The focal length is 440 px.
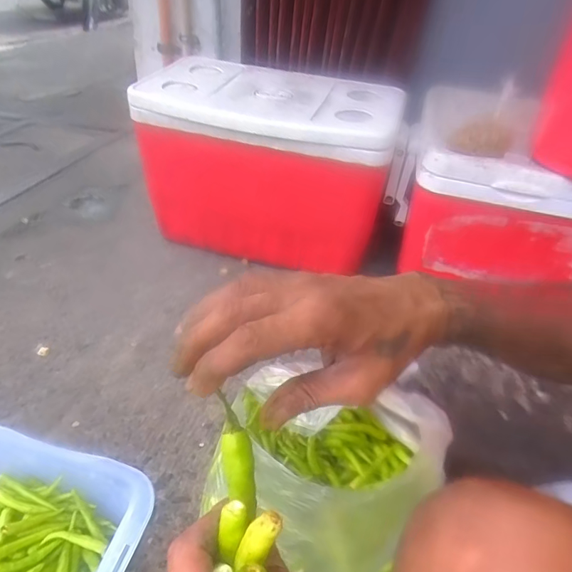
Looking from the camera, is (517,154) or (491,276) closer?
(517,154)

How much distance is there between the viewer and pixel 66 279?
1061 millimetres

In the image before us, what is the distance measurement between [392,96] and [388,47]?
22.3cm

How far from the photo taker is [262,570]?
19.4 cm

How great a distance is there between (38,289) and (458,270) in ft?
3.104

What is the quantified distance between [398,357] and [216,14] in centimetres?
137.9

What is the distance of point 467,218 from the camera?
0.847 m

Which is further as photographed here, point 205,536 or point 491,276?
point 491,276

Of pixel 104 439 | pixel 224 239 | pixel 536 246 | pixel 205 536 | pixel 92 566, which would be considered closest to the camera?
pixel 205 536

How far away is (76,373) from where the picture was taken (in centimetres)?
85.5

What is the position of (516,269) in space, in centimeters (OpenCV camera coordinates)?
(46.8, -3.2, 89.8)

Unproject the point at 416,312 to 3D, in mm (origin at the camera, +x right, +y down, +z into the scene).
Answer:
(76, 15, 256)

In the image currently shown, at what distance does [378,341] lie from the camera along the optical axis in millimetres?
243

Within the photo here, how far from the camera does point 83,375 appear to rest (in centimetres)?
85.6

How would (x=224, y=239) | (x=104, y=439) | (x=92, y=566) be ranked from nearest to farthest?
(x=92, y=566), (x=104, y=439), (x=224, y=239)

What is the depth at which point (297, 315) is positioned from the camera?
22.6cm

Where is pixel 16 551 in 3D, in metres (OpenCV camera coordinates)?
(-0.327, 0.321, 0.536)

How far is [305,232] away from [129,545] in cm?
80.8

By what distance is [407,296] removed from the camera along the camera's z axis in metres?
0.264

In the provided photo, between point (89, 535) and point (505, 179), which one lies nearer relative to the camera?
point (89, 535)

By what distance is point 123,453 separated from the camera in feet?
2.420

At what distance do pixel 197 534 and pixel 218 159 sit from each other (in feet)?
2.944

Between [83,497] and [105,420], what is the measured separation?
198 mm
